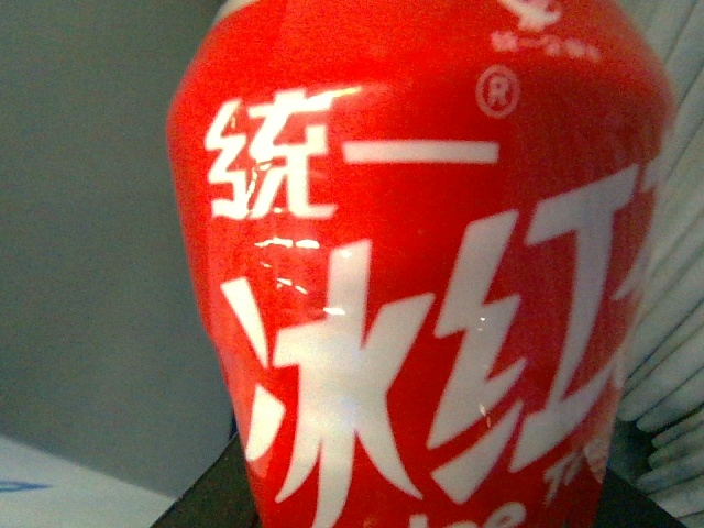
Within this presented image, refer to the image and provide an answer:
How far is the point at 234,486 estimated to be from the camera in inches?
2.70
